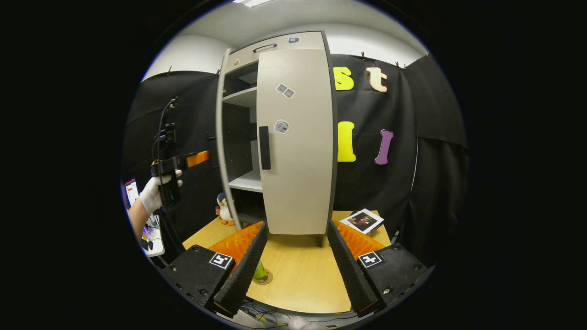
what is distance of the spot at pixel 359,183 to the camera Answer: ~1005 mm
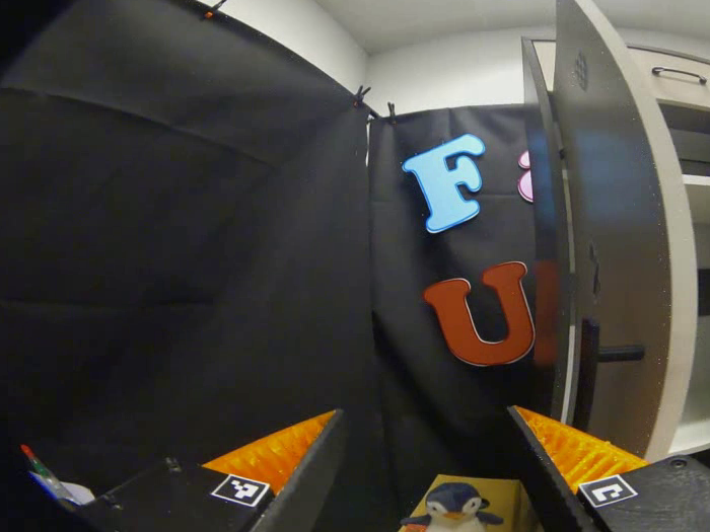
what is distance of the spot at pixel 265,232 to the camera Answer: ~755 mm
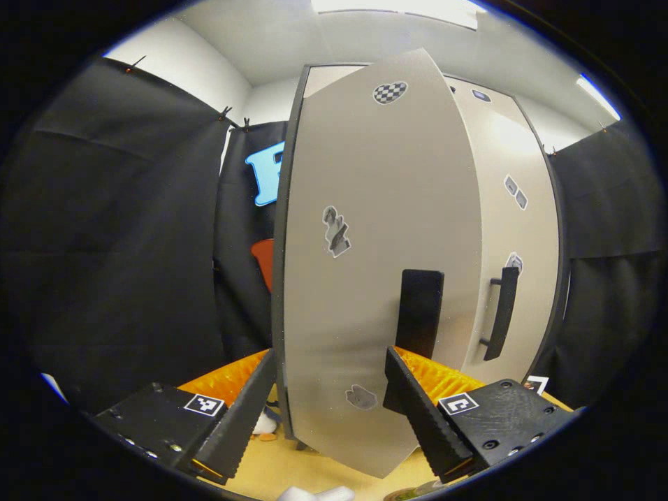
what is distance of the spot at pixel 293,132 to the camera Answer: ~336 mm
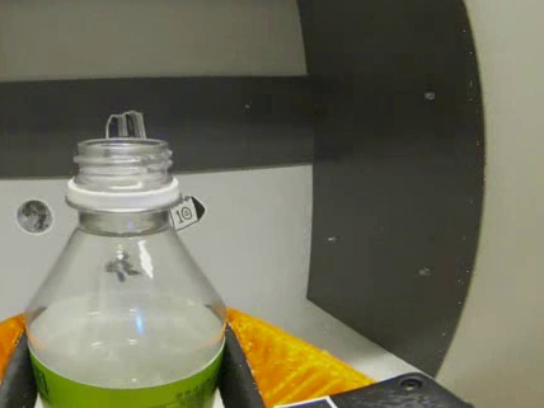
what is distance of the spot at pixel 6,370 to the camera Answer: ~90 mm
